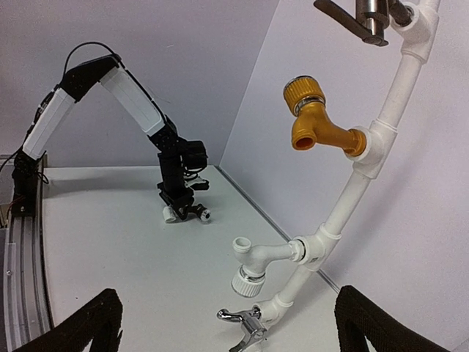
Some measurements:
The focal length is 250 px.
Question: Relative to the gripper, is the fitting located at x=313, y=127 on the left? (Y/N)
Answer: N

Question: Q: lateral offset of the round knob located at x=302, y=87 from the end effector's fingertips. Report lengths in centimeters.
Answer: Right 6.5 centimeters

Question: How should the TCP move vertically in its camera image, up or down, to point straight at the fitting located at x=313, y=127?
Answer: Up

Question: The round knob located at x=302, y=87: still ahead of the fingertips after they advance 8 centimeters in the direction they face? (Y/N)
Answer: Y

Question: Compute the distance along the gripper's forward axis from the finger tips to the fitting located at x=313, y=127. Report lengths in centimeters.
Answer: 13.1 centimeters

Question: Wrist camera view: which way, up or down, to aim the gripper at the round knob located at x=302, y=87?
Answer: Up

